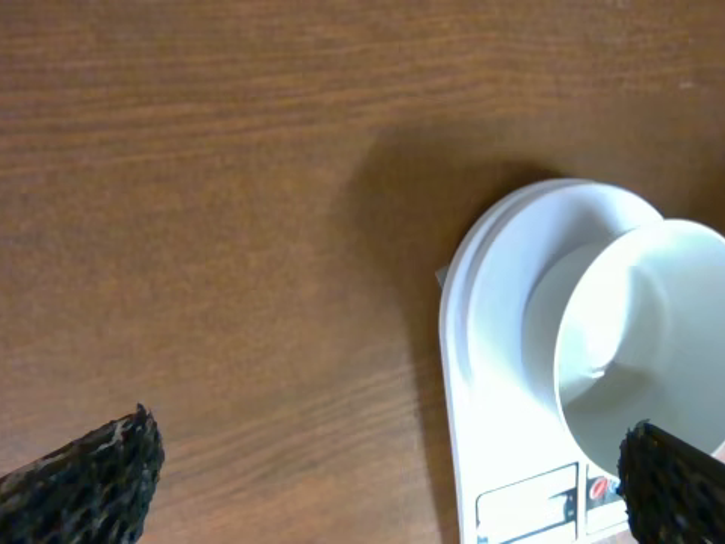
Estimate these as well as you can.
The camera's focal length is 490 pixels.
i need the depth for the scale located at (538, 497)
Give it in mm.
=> Roughly 281 mm from the viewpoint.
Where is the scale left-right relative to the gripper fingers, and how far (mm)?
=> It comes to 80 mm right.
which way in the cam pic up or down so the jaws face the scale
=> The gripper should go down.
